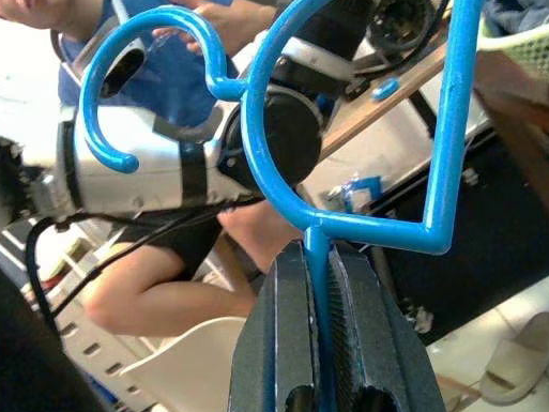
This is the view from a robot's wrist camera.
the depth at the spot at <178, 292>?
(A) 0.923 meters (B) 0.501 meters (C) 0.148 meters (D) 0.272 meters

(A) 0.923 meters

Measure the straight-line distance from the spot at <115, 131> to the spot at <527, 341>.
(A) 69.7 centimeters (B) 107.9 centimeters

(B) 107.9 centimeters

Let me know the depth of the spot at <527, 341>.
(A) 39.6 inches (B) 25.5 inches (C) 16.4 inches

(A) 39.6 inches

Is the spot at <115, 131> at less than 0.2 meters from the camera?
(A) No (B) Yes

(A) No

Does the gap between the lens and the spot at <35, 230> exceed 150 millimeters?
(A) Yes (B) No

(A) Yes

